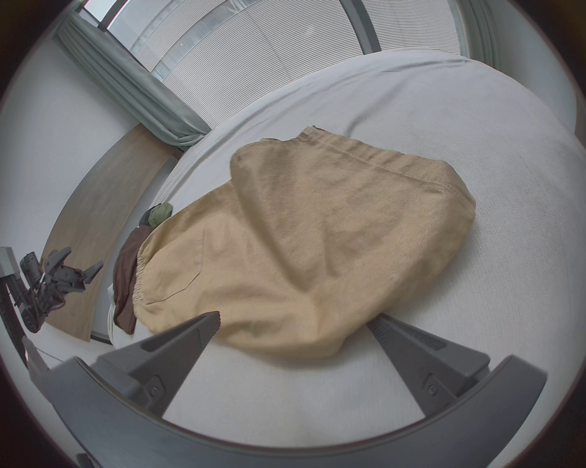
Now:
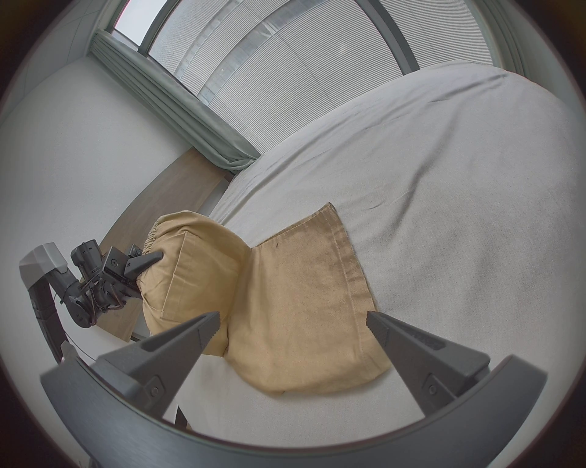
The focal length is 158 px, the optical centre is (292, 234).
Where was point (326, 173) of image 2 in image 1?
[268, 134]
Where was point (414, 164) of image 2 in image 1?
[352, 116]
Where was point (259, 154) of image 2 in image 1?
[210, 129]
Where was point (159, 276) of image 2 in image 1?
moved
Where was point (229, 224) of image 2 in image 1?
[174, 198]
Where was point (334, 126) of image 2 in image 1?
[285, 95]
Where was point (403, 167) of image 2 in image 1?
[341, 119]
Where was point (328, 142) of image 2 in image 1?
[276, 109]
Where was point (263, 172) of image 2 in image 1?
[211, 144]
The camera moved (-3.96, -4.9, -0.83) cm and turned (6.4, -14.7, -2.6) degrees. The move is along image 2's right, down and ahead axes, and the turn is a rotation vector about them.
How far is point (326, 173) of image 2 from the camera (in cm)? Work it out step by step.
In image 1: (268, 134)
Lens distortion: too large to triangulate
Estimated depth ≈ 36.3 cm
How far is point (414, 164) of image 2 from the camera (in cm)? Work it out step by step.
In image 1: (352, 116)
Lens distortion: too large to triangulate
Estimated depth ≈ 20.5 cm
